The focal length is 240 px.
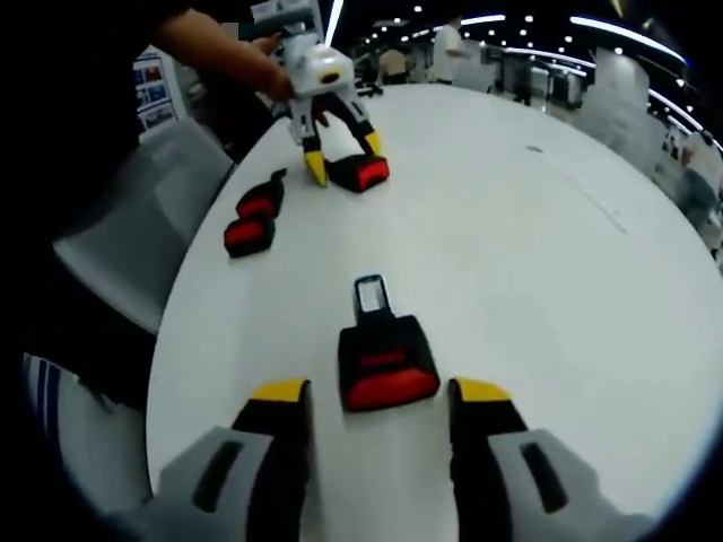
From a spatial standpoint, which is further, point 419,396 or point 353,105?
point 353,105

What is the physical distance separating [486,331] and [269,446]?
0.464 ft

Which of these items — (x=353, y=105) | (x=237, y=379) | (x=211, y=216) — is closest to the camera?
(x=237, y=379)

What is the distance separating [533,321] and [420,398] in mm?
103

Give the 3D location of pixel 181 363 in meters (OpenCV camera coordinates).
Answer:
(-0.167, 0.077, 0.150)

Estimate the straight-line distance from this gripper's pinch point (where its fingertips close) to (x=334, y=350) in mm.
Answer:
39

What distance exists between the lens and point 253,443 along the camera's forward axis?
53 millimetres

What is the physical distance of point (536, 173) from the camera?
279 millimetres

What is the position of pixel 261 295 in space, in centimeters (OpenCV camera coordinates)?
(-9.3, 1.6, 18.8)

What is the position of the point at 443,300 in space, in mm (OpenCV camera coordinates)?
(52, 18, 164)

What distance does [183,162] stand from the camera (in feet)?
1.004

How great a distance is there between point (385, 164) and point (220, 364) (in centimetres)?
26.3

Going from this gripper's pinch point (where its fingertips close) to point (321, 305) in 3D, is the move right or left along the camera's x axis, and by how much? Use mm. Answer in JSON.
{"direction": "left", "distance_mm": 41}

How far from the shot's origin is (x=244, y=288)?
7.71 inches

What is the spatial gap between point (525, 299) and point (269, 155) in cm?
53.7

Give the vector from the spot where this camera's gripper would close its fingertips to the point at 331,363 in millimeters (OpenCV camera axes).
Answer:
(-29, -6, 19)

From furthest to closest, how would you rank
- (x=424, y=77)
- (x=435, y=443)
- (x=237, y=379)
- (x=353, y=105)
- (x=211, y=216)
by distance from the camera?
(x=424, y=77), (x=211, y=216), (x=353, y=105), (x=237, y=379), (x=435, y=443)

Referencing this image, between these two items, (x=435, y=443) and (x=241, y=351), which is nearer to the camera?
(x=435, y=443)

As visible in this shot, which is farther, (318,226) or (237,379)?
(318,226)

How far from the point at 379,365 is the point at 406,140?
408 millimetres

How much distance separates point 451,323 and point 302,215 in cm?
19.7

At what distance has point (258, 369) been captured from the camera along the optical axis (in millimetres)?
145

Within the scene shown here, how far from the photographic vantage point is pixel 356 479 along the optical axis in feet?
0.313

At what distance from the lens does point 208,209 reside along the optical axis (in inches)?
13.89

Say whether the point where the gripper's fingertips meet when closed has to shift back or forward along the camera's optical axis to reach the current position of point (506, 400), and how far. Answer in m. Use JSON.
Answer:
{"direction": "back", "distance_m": 0.050}

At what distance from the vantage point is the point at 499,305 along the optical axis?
0.154 metres

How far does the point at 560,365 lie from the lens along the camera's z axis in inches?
4.54
